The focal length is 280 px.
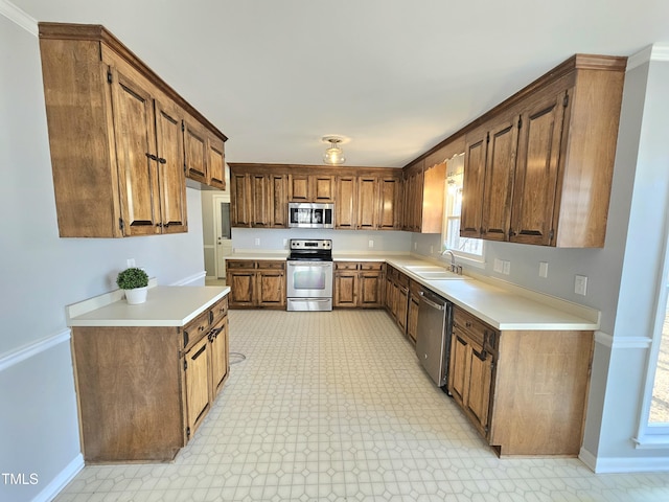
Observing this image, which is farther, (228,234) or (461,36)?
(228,234)

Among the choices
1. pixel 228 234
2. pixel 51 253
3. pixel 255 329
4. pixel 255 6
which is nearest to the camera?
pixel 255 6

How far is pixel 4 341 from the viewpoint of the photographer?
1330 millimetres

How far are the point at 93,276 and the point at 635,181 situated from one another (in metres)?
3.36

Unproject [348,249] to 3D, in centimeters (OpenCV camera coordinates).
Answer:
(27, -3, 547)

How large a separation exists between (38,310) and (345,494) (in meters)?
1.94

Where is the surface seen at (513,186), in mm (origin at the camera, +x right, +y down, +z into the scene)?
(1340, -480, 2129)

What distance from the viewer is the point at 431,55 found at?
1597 mm

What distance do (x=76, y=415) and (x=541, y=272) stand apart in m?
3.32

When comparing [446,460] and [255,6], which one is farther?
[446,460]

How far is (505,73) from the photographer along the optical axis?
5.87ft

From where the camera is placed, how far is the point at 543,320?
183 centimetres

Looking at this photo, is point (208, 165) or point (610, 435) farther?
point (208, 165)

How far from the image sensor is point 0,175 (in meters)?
1.32

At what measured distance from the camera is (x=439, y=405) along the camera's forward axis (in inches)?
95.5

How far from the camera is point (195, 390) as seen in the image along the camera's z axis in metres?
1.95

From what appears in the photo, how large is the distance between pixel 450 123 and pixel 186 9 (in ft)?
7.38

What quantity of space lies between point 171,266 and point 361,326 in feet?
8.62

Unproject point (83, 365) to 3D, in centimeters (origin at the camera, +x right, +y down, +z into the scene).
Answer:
(-151, 69, 171)

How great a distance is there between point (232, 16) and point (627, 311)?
266 centimetres

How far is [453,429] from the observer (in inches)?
84.4

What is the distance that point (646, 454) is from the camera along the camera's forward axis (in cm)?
181

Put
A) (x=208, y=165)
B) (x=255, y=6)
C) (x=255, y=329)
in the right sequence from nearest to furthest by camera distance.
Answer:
(x=255, y=6) < (x=208, y=165) < (x=255, y=329)
